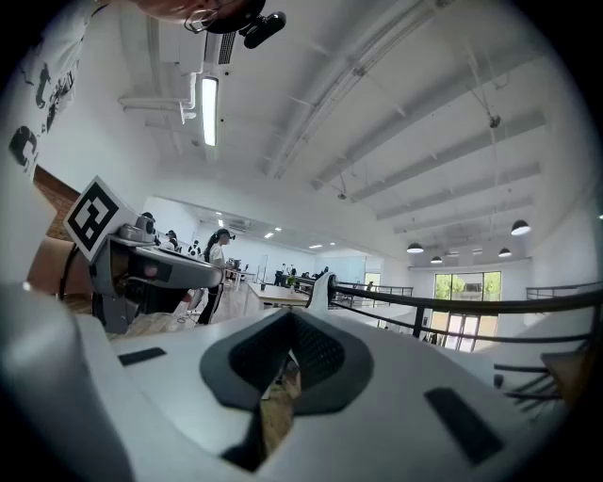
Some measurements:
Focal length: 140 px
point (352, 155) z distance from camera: 266 centimeters
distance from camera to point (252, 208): 336 centimeters
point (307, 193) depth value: 402 centimeters
